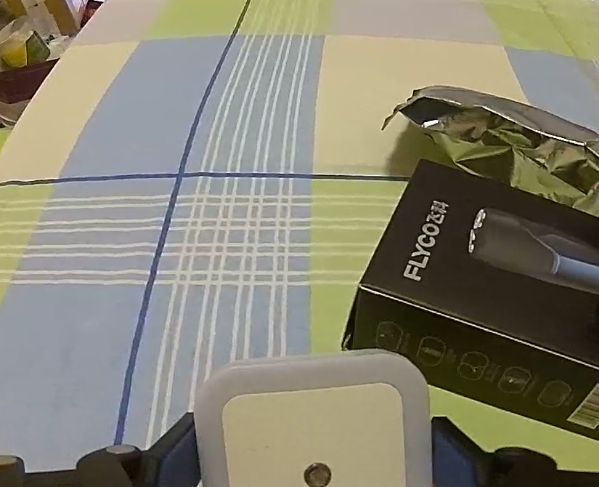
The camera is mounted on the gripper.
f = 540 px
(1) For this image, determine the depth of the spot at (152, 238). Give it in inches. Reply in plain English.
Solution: Along the camera's viewing axis, the spot at (152, 238) is 10.2 inches out.
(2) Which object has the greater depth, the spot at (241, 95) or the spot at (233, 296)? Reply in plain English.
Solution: Between the spot at (241, 95) and the spot at (233, 296), the more distant from the lens is the spot at (241, 95).
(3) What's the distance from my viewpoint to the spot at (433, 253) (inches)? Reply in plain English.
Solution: The spot at (433, 253) sits 7.4 inches from the camera.
